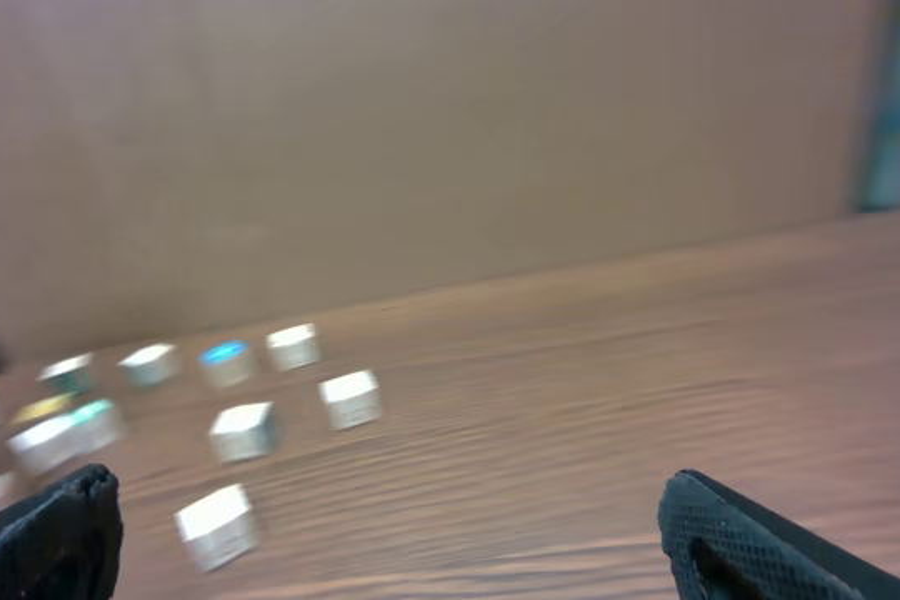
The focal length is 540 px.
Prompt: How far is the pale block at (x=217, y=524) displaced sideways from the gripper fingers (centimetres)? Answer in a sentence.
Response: To line the gripper up with the pale block at (x=217, y=524), it needs to move 11.1cm left.

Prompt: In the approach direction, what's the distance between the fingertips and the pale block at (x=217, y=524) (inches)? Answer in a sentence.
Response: Measured along the approach axis, the fingertips are short of the pale block at (x=217, y=524) by 6.4in.

